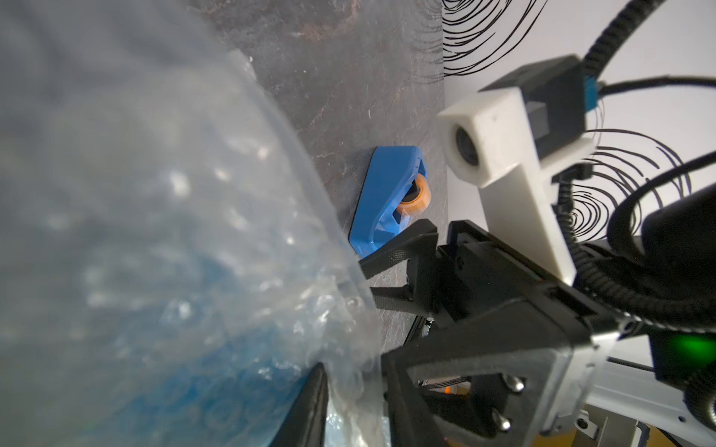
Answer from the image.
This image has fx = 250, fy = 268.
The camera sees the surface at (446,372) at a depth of 9.2 centimetres.
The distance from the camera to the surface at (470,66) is 52.5 centimetres.
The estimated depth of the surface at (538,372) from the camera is 8.7 centimetres.
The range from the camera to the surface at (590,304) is 9.9 centimetres.
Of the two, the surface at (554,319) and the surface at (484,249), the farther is the surface at (484,249).
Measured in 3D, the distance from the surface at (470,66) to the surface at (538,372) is 59.6 centimetres.
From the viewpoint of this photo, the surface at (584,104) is 9.3 centimetres away.
